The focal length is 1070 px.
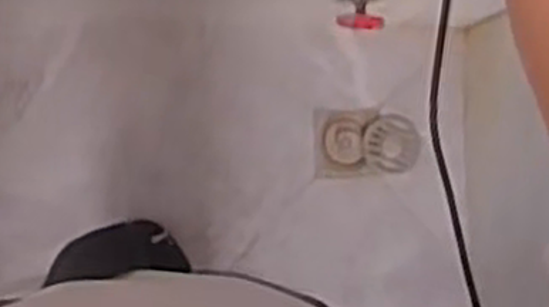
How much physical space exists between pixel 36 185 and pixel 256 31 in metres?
0.385

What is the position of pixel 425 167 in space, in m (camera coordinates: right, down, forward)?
(0.225, 0.020, 1.619)

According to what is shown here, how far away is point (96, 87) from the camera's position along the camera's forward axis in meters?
1.488

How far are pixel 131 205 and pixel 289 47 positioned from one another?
32.6 cm

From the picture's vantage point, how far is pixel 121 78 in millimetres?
1494

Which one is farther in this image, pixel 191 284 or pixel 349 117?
pixel 349 117

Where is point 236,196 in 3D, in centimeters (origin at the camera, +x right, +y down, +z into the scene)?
(-5.5, 6.4, 157.0)

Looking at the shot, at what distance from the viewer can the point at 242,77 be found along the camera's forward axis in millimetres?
1558

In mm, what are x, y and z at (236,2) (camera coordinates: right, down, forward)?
(-54, -217, 1535)

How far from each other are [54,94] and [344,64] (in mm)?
429

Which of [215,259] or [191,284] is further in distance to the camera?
[215,259]

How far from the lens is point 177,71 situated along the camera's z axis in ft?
4.991

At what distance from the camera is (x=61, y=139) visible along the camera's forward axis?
58.54 inches

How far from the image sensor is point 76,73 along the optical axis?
1483 mm

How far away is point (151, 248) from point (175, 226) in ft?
0.152

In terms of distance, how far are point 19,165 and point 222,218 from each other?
303mm

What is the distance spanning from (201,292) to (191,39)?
925 mm

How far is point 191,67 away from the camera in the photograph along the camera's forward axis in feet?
5.015

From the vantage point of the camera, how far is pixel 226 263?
1.564m

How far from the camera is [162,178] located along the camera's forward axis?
153.0 centimetres

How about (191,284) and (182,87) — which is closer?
(191,284)
